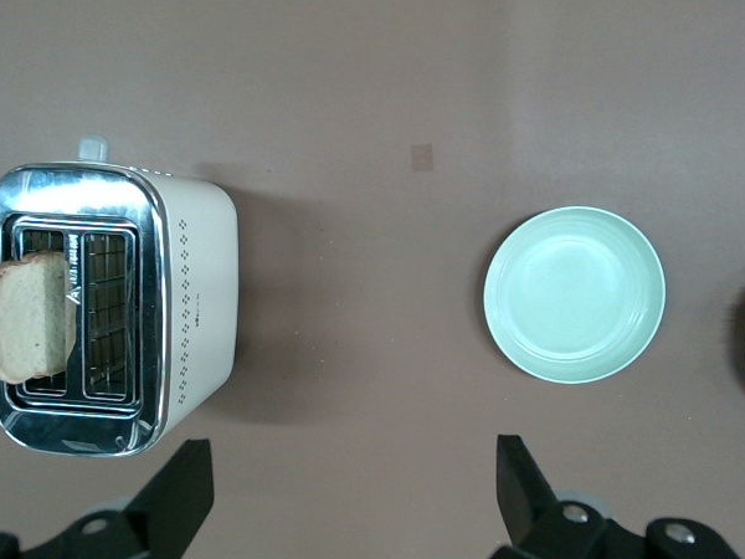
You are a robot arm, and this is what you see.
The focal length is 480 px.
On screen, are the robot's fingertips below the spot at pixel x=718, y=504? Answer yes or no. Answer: No.
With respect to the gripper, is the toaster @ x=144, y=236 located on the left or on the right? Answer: Left.
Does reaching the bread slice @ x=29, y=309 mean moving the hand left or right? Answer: That's left.
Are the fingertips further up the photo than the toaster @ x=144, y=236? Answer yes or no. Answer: No.
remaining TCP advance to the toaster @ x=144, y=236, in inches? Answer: Approximately 9 in.
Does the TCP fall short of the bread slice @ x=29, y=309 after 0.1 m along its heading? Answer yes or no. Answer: Yes.
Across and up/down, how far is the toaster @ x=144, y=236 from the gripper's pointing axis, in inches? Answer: Move 7 in left and 3 in up.
